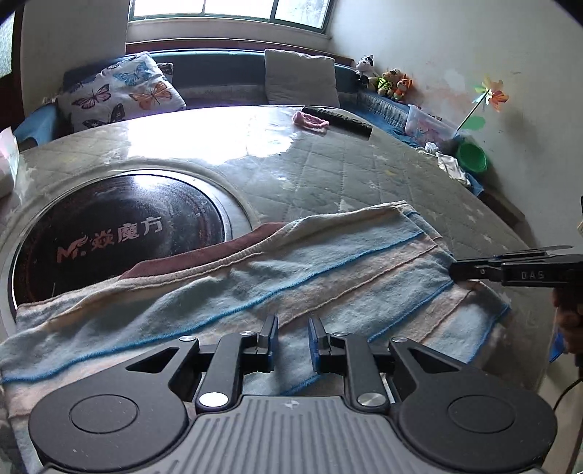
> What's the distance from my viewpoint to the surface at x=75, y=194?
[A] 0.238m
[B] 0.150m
A
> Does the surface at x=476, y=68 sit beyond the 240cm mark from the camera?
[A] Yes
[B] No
B
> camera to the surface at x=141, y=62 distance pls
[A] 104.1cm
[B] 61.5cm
A
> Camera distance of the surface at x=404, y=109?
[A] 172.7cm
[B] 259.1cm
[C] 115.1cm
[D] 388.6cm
A
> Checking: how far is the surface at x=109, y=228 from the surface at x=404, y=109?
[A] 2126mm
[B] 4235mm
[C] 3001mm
A
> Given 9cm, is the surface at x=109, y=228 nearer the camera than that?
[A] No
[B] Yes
A
